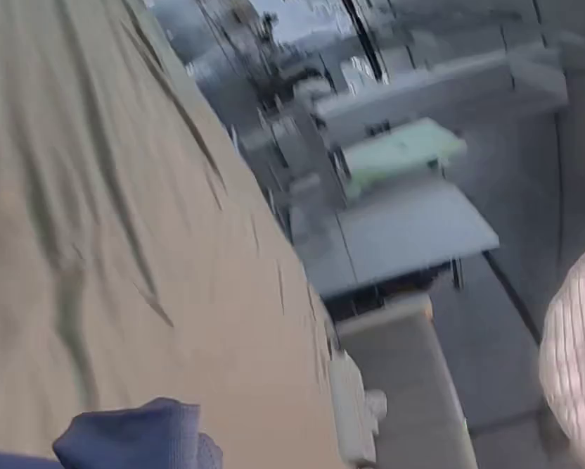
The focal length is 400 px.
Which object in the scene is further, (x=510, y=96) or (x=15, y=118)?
(x=510, y=96)

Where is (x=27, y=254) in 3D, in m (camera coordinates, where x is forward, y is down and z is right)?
(0.218, 0.004, -0.167)

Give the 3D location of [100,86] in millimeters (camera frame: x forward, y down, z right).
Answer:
(426, -187, -211)

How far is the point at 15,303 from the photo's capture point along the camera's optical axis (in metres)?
0.191

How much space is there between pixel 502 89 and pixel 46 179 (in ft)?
23.762

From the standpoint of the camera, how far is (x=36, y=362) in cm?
18.8

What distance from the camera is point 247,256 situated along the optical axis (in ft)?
2.539

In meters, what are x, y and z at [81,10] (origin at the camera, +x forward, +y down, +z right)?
(0.463, -0.333, -0.262)

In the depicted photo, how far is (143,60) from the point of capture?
0.635 meters

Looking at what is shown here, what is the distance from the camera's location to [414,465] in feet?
3.219

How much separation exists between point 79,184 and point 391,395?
115.1 cm

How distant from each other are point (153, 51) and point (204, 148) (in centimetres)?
21.8

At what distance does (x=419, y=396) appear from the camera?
1.154m

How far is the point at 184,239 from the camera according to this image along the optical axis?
0.497 m

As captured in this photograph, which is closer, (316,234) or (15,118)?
(15,118)

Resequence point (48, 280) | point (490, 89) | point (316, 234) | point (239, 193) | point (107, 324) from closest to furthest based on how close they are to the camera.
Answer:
1. point (48, 280)
2. point (107, 324)
3. point (239, 193)
4. point (316, 234)
5. point (490, 89)

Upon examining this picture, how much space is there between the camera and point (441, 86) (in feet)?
19.685

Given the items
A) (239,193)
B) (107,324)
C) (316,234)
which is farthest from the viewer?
(316,234)

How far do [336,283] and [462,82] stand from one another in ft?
15.151

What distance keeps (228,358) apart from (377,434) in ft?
2.645

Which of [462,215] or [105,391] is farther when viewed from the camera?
[462,215]

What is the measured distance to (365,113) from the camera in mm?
6206
